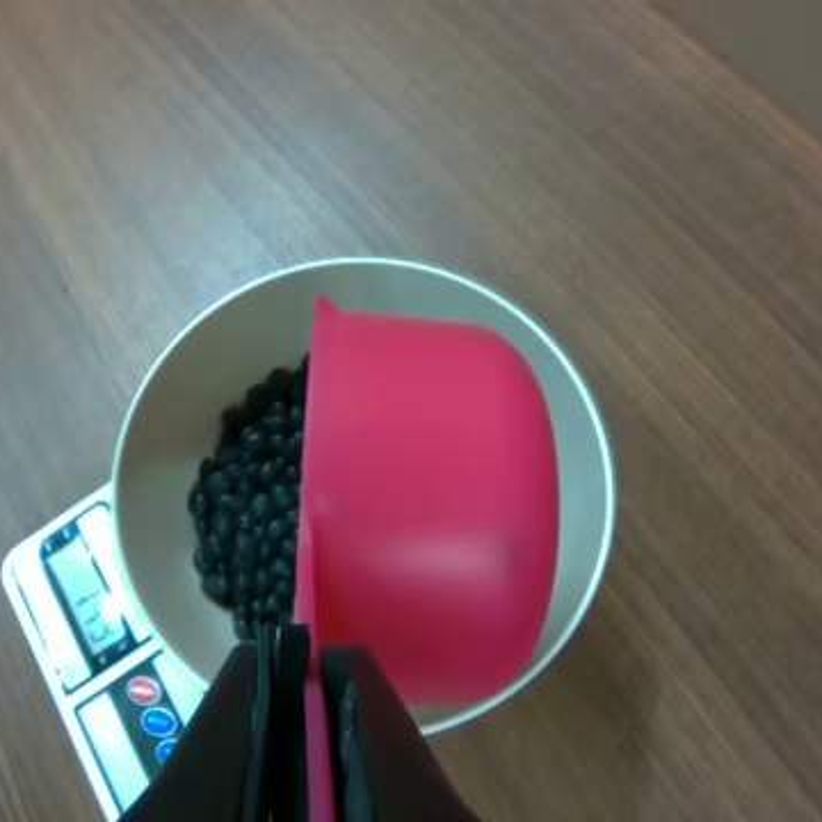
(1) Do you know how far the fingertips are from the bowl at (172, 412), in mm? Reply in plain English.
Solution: The bowl at (172, 412) sits 200 mm from the gripper's fingertips.
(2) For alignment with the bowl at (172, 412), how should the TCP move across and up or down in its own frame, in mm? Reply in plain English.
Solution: The sideways and vertical offset from the gripper's axis to the bowl at (172, 412) is 52 mm left and 48 mm down.
